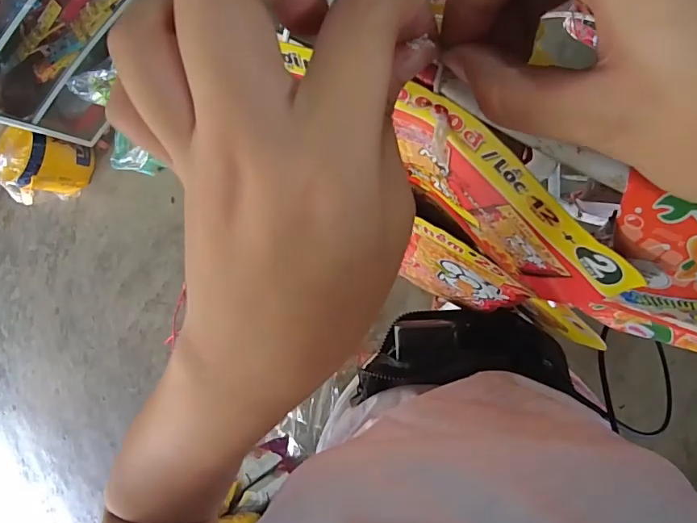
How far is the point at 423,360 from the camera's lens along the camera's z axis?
1.256 feet

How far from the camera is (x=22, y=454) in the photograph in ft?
6.355

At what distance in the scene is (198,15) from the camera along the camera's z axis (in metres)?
0.094

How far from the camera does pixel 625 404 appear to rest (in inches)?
46.70

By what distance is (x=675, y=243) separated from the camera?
0.139 meters

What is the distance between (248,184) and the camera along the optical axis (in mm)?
115
